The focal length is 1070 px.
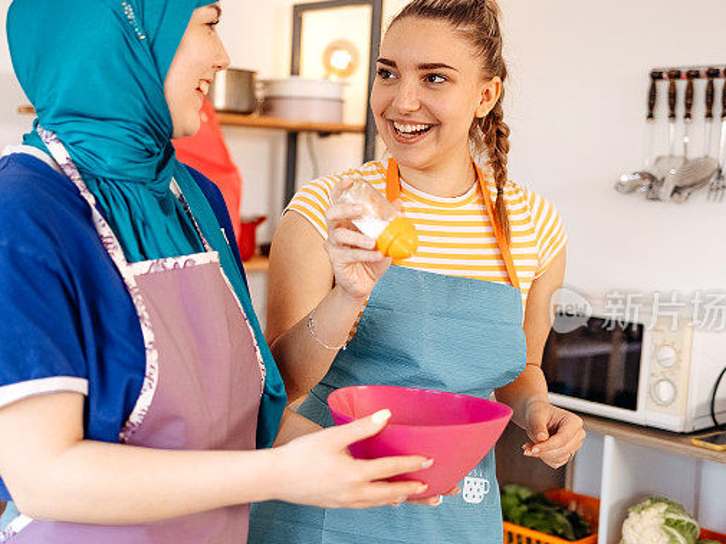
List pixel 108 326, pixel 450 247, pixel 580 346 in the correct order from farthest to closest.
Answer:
pixel 580 346 > pixel 450 247 > pixel 108 326

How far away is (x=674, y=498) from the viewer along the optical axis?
2.98m

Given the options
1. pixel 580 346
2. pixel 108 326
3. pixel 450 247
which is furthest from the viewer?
pixel 580 346

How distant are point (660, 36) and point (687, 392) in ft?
3.29

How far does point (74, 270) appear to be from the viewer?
102 cm

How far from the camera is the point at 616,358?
2.76m

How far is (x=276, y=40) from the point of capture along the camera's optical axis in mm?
3540

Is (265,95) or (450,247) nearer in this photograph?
(450,247)

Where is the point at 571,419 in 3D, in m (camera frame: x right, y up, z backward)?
(0.32, -0.23, -1.65)

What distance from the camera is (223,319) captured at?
47.7 inches

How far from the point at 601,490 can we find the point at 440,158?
1548 mm

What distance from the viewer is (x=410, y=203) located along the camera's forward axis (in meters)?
1.68

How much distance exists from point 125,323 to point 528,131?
239 cm

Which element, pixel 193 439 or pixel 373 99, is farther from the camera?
pixel 373 99

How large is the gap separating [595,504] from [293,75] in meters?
1.64

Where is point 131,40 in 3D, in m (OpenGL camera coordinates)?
(-0.24, 0.24, -1.09)

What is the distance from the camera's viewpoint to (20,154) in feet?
3.59

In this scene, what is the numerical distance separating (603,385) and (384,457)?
184 cm

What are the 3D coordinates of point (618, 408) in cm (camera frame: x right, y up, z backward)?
(65, -35, -276)

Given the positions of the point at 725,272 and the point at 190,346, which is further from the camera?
the point at 725,272

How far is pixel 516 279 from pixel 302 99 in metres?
1.73

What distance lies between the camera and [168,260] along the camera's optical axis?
1153 mm

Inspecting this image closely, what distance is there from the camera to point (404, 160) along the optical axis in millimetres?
1663
